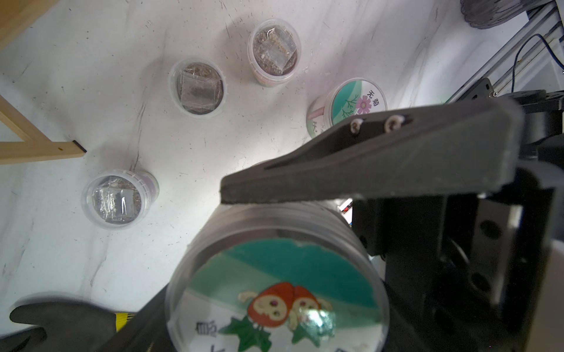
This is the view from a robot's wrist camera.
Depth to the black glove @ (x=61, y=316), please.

28.4 centimeters

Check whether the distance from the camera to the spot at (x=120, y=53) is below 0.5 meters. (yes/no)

Yes

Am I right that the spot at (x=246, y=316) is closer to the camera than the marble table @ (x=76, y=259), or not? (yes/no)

Yes

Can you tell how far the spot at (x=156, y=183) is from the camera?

29.4 centimeters

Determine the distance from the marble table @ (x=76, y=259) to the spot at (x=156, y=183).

16.0 centimeters

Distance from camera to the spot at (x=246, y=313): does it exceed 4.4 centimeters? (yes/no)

Yes

